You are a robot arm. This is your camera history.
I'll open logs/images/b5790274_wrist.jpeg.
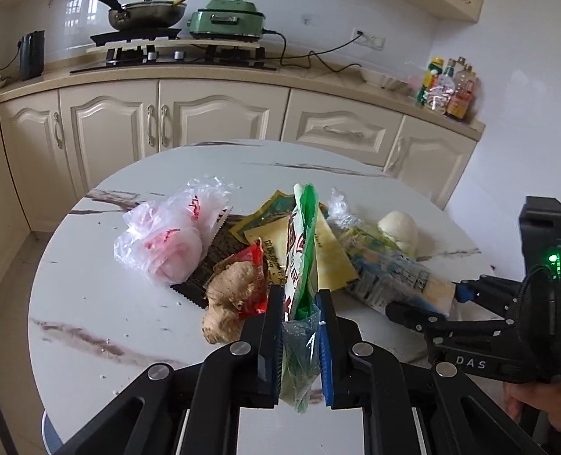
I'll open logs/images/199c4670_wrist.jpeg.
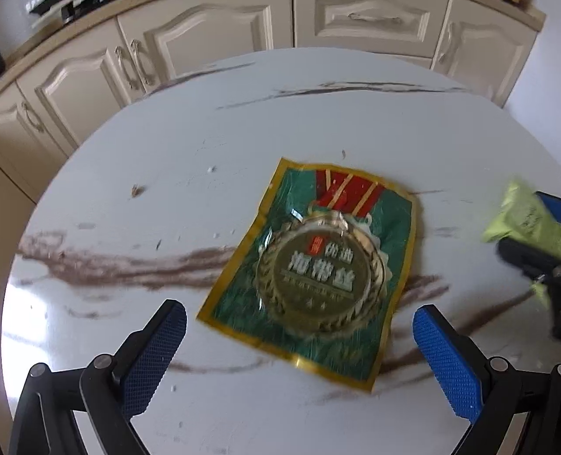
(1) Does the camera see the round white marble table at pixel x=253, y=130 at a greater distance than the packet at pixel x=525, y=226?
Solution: yes
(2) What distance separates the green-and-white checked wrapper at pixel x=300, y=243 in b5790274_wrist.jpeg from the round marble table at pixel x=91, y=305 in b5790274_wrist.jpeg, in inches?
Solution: 8
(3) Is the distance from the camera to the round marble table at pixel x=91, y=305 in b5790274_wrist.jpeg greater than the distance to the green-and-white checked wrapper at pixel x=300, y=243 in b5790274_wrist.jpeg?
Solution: yes
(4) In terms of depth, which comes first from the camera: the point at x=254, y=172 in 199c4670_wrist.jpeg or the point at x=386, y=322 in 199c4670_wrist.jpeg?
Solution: point at x=386, y=322 in 199c4670_wrist.jpeg
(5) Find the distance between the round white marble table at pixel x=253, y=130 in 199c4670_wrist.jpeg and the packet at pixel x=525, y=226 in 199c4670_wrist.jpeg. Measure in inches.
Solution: 10
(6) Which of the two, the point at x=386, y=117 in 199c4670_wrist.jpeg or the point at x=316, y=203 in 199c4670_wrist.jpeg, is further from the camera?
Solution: point at x=386, y=117 in 199c4670_wrist.jpeg
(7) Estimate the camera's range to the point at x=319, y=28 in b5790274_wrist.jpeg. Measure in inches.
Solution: 42
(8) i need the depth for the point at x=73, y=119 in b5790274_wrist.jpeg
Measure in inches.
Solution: 27
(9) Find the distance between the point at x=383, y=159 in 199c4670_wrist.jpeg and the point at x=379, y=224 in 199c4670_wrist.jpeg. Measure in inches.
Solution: 3
